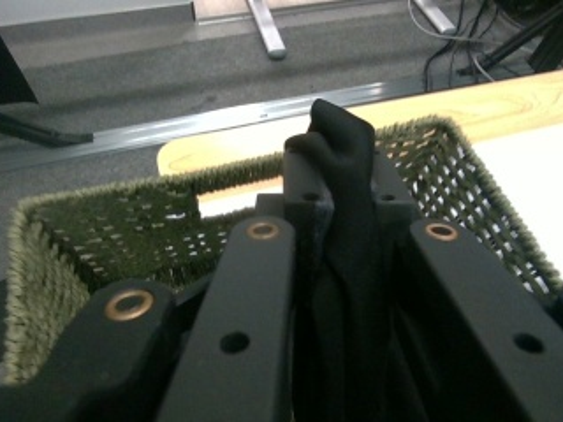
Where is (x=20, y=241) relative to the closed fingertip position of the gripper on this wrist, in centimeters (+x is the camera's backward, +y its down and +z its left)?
(-8.2, 1.9, 13.6)

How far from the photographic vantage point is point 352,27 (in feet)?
5.24

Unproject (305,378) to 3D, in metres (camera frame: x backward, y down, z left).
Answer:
(-0.084, 0.037, -0.005)

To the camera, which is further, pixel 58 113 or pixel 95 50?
pixel 95 50

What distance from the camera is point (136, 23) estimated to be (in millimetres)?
1529

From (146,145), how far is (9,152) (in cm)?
39.5

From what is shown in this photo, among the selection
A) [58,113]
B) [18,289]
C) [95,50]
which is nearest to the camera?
[18,289]

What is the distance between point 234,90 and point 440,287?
1378 millimetres

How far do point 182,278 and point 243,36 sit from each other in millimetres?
1439

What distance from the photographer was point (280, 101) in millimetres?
1337

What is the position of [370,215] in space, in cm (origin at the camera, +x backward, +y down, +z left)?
(-8.9, 0.1, -2.1)

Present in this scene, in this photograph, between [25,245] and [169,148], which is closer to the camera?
[25,245]

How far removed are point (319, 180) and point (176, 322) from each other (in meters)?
0.05

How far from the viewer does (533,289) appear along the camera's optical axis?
20.4 cm

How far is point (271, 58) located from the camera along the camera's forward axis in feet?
4.78

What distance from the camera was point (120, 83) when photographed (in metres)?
1.35

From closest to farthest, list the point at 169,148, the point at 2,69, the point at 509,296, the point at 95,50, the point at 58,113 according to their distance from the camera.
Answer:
the point at 509,296 → the point at 169,148 → the point at 2,69 → the point at 58,113 → the point at 95,50

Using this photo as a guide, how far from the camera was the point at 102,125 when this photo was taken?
1.25 m

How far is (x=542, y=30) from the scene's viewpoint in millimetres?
1313

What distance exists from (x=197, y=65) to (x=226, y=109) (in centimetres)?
25.2

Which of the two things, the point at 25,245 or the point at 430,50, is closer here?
the point at 25,245

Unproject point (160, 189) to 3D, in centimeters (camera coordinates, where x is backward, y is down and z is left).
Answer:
(-21.6, -1.2, 6.6)

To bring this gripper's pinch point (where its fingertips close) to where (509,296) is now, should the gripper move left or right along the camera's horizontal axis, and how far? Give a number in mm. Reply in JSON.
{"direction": "right", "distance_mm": 26}

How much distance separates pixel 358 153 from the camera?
9.9 centimetres

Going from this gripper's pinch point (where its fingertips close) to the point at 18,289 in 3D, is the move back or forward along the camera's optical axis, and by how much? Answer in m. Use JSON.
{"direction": "forward", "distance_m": 0.068}

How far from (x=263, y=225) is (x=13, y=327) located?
14.5 centimetres

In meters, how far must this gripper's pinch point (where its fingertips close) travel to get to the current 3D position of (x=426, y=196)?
0.20
